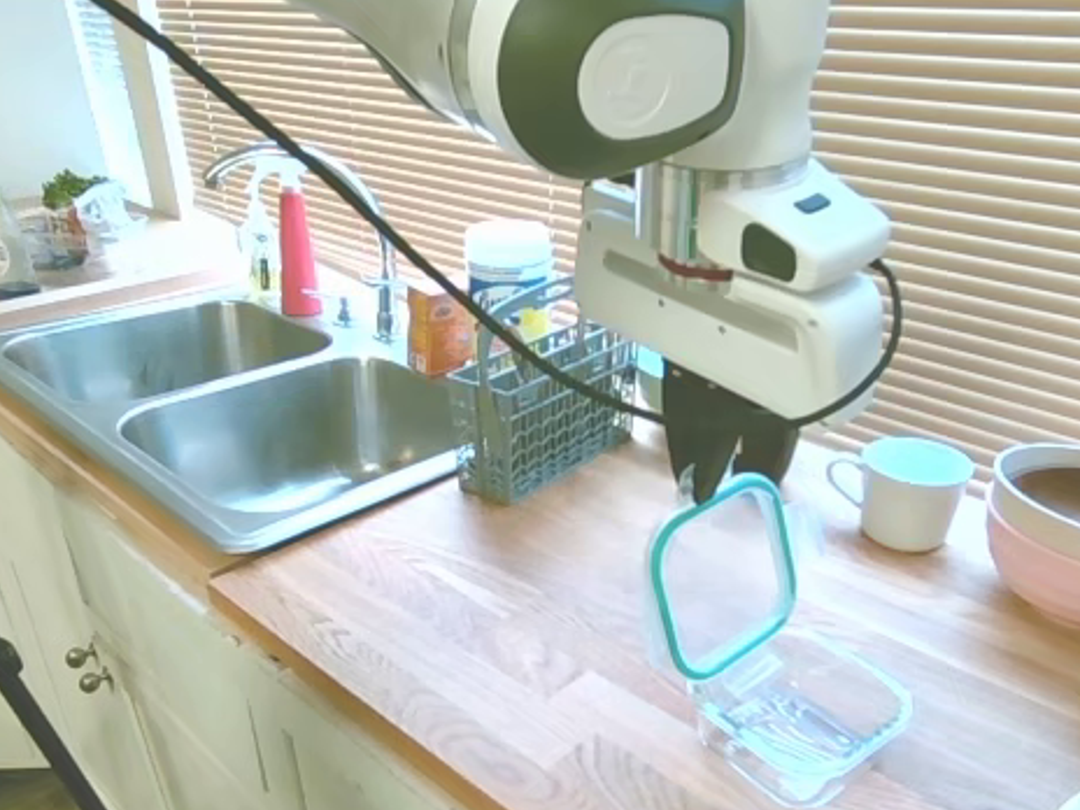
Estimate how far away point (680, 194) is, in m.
0.439
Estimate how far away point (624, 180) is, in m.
0.516
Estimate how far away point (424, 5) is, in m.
0.397
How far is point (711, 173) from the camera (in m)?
0.426
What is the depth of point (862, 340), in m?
0.445
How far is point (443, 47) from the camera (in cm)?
38.9
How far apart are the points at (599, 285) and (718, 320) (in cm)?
9.3
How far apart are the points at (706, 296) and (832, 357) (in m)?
0.086
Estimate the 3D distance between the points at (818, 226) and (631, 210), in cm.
12.7
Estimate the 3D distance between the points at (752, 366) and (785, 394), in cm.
2.4
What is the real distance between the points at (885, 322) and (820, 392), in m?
0.046
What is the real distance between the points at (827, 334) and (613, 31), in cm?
16.9
